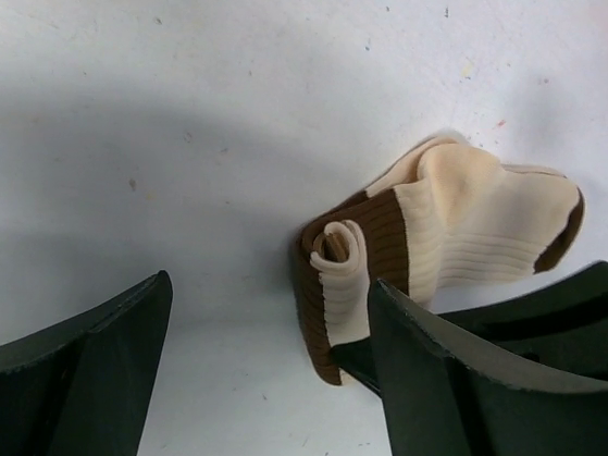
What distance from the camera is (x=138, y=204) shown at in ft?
0.465

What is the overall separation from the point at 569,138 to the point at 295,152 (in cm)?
21.9

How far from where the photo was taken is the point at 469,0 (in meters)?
0.197

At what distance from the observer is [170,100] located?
137 millimetres

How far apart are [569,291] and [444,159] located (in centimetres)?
8.0

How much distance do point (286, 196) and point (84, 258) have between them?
79 mm

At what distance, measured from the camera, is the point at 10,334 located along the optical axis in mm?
132

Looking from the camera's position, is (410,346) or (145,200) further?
(145,200)

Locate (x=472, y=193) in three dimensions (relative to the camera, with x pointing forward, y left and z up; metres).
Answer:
(0.223, -0.087, 0.018)

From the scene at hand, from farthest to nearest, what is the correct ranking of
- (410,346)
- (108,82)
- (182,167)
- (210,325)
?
(210,325) → (182,167) → (108,82) → (410,346)

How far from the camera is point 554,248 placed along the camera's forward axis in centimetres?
26.8

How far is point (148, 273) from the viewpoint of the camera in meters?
0.152

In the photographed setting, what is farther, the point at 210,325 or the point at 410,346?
the point at 210,325

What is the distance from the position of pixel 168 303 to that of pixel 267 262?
0.050 meters

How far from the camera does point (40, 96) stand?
11.6 cm

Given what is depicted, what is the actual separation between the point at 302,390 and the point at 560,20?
24.6 centimetres

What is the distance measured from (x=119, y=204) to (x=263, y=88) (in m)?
0.065

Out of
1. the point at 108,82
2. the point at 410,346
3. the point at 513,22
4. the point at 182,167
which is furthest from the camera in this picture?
the point at 513,22

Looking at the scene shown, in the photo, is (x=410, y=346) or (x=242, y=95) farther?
(x=242, y=95)

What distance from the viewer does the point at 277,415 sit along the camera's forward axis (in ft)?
0.717

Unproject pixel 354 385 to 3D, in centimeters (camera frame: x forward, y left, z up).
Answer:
(24.8, -2.9, -9.2)

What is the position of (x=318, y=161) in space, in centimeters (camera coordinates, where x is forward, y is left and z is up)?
(17.9, -0.6, 2.8)

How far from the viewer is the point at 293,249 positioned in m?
0.187
